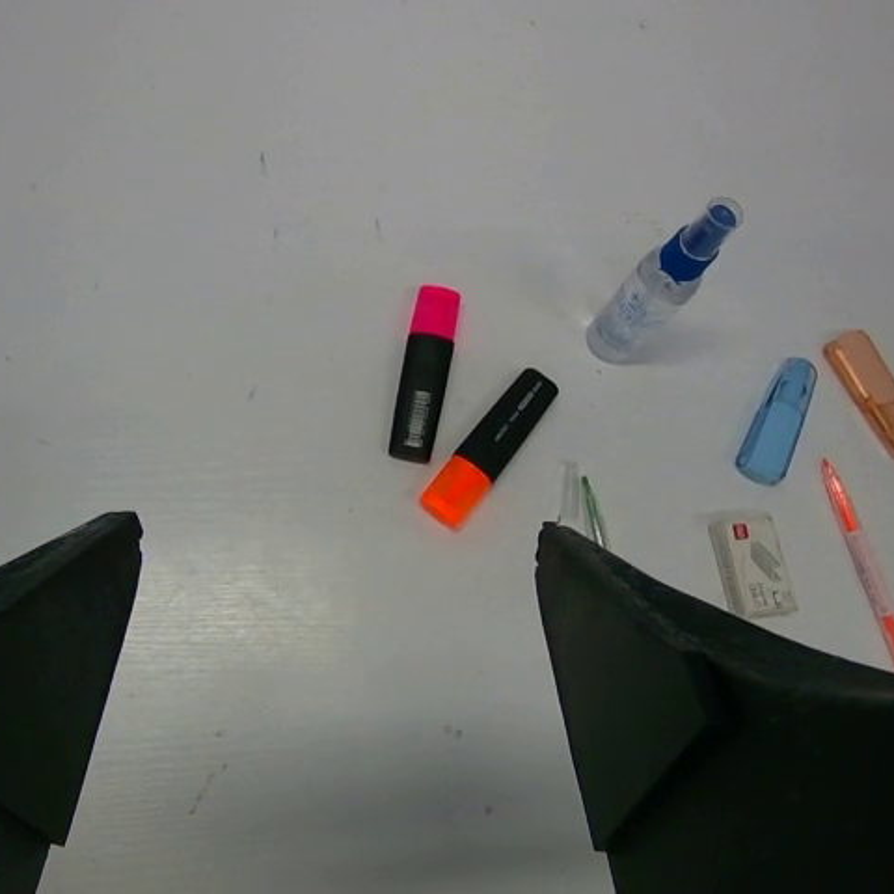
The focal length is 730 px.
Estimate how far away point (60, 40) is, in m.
0.478
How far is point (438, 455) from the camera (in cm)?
41.2
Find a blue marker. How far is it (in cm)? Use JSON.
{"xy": [775, 419], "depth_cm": 42.1}
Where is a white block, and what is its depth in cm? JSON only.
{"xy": [753, 565], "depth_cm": 39.2}
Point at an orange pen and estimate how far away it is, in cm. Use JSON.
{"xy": [866, 574], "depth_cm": 40.8}
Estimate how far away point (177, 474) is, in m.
0.398
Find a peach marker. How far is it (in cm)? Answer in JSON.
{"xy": [874, 392], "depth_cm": 43.2}
